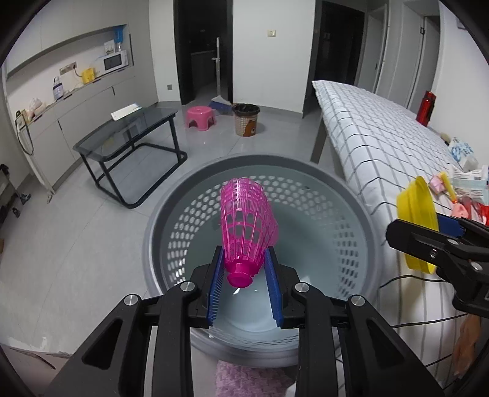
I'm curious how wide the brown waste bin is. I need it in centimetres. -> 20.9
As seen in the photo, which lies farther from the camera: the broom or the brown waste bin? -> broom
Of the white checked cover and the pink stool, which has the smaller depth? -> white checked cover
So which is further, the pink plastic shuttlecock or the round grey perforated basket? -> round grey perforated basket
